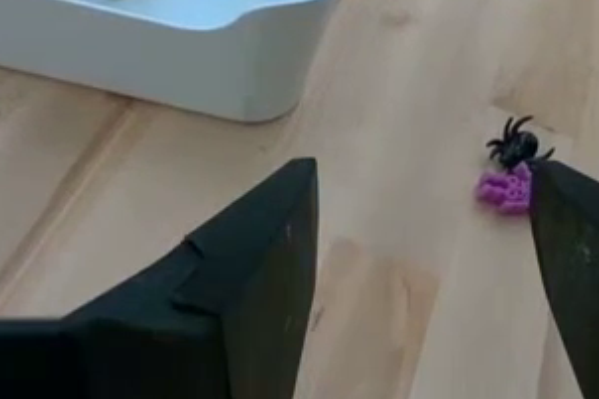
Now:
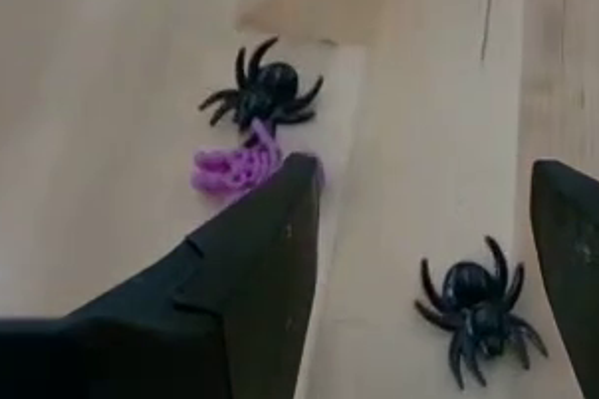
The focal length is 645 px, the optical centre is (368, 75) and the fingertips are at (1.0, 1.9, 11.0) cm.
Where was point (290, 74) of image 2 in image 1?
[534, 141]
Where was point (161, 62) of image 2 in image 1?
[446, 112]
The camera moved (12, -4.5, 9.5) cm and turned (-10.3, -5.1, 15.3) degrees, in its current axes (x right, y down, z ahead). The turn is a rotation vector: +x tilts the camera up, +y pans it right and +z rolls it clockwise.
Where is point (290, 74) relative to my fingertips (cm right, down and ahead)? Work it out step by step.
Match in image 1: (534, 141)
Lens distortion: small
Corrected for the turn = (534, 141) rotated by (10.3, 5.1, -15.3) degrees = (593, -29)
Shift in x = 593 - 290 = 303 px
Pixels from centre = 593 - 368 = 225 px
Depth = (focal length * move right - pixels from centre * move ahead) / shift = (645 * 12 - 225 * 9.5) / 303 = (7740 - 2137.5) / 303 = 5602.5 / 303 = 18.5 cm
Right of the camera = (x - centre x) * depth / focal length = (290 - 368) * 18.5 / 645 = -2.2 cm
Down from the camera = (y - centre y) * depth / focal length = (74 - 75) * 18.5 / 645 = 0.0 cm
Offset = (right, down, depth) - fingertips = (-2.2, 0.0, 18.5) - (1.0, 1.9, 11.0) = (-3.2, -1.9, 7.5) cm
Between the fingers? no
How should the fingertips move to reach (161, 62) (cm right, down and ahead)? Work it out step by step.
Match in image 1: (446, 112)
Lens distortion: small
Corrected for the turn = (446, 112) rotated by (10.3, 5.1, -15.3) degrees = (497, -34)
Shift in x = 497 - 161 = 336 px
Pixels from centre = 497 - 368 = 129 px
Depth = (focal length * move right - pixels from centre * move ahead) / shift = (645 * 12 - 129 * 9.5) / 336 = (7740 - 1225.5) / 336 = 6514.5 / 336 = 19.4 cm
Right of the camera = (x - centre x) * depth / focal length = (161 - 368) * 19.4 / 645 = -6.2 cm
Down from the camera = (y - centre y) * depth / focal length = (62 - 75) * 19.4 / 645 = -0.4 cm
Offset = (right, down, depth) - fingertips = (-6.2, -0.4, 19.4) - (1.0, 1.9, 11.0) = (-7.2, -2.3, 8.4) cm
Between the fingers? no
